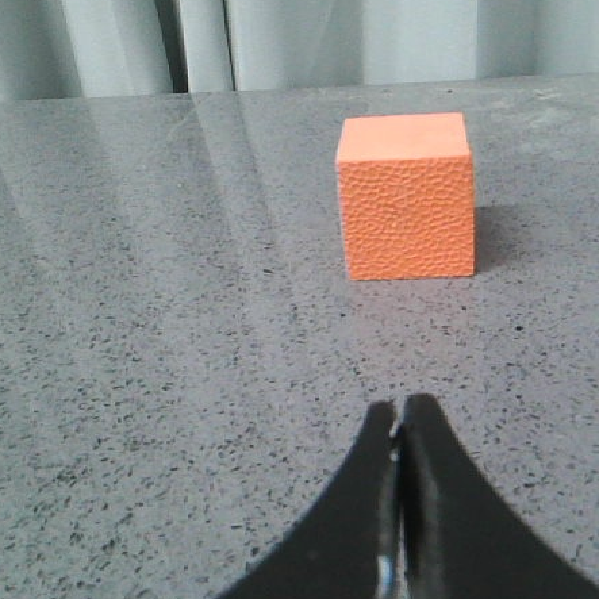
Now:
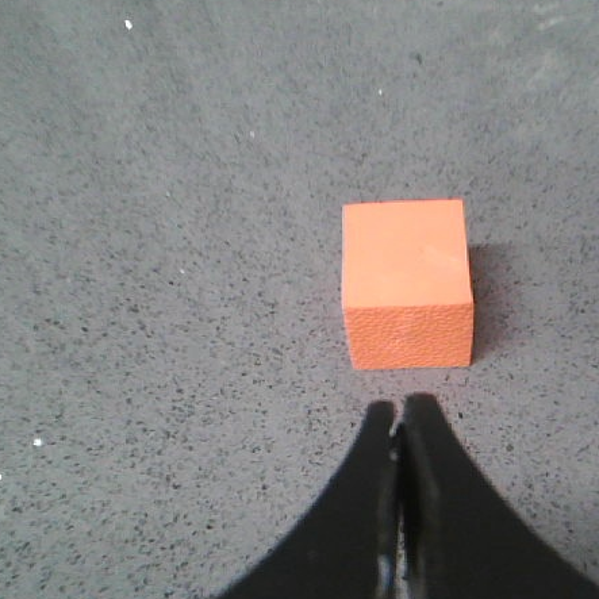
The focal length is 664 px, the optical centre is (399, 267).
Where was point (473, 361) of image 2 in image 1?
[478, 272]
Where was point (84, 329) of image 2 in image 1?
[71, 260]
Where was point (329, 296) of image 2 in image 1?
[327, 238]
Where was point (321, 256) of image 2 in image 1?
[323, 215]
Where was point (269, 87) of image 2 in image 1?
[290, 132]
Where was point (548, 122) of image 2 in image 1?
[551, 141]
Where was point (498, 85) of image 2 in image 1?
[502, 125]
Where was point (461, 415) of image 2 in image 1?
[464, 308]
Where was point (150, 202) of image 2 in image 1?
[162, 189]
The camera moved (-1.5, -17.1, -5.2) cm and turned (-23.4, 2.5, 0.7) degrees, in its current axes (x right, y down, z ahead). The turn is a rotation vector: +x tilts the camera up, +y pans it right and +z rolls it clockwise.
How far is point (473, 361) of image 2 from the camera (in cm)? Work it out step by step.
In image 1: (478, 272)
Lens distortion: small
With the camera's turn undone = (478, 272) rotated by (23.4, -2.5, -0.7) degrees = (452, -15)
Disparity in y = -15 - 361 = -376 px
Pixels from centre = -15 - 267 = -282 px
Depth = (focal length × move down - pixels from centre × move ahead) / disparity = (664 × (-17.1) - (-282) × (-5.2)) / (-376) = (-11354.4 - 1466.4) / (-376) = -12820.8 / (-376) = 34.1 cm
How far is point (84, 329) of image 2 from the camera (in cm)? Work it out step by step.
In image 1: (71, 260)
Lens distortion: small
With the camera's turn undone = (71, 260) rotated by (23.4, -2.5, -0.7) degrees = (-1, -28)
Disparity in y = -28 - 329 = -357 px
Pixels from centre = -28 - 267 = -295 px
Depth = (focal length × move down - pixels from centre × move ahead) / disparity = (664 × (-17.1) - (-295) × (-5.2)) / (-357) = (-11354.4 - 1534) / (-357) = -12888.4 / (-357) = 36.1 cm
